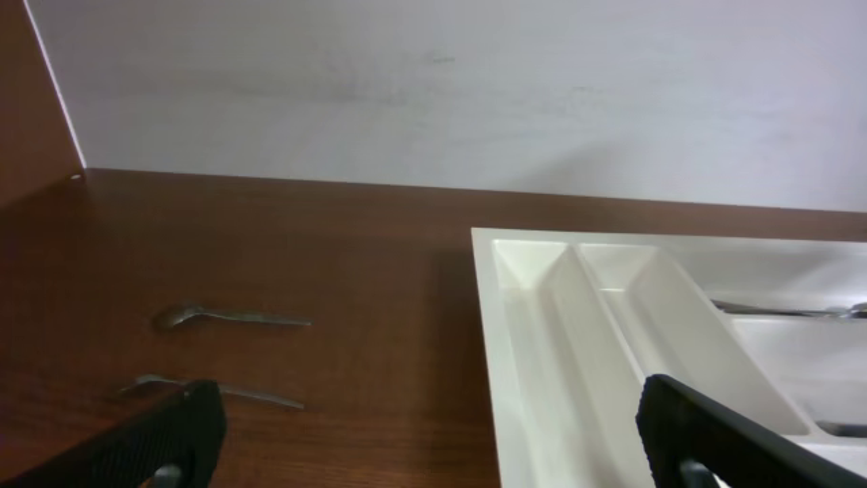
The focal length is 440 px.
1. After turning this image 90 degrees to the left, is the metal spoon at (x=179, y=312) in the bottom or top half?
bottom
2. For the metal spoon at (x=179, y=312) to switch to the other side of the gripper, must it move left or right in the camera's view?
right
